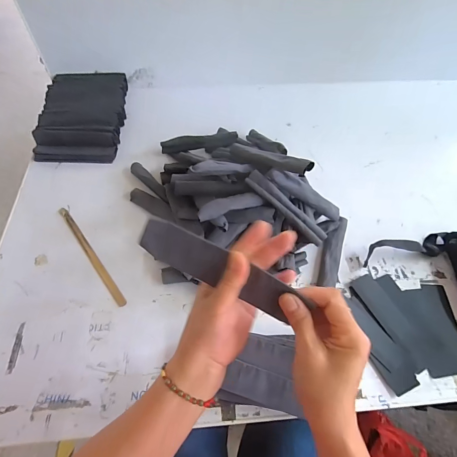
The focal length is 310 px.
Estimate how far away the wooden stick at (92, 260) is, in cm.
61.2
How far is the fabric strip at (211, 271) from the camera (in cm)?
30.7
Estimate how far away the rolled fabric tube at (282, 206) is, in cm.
57.8
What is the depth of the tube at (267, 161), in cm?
58.5
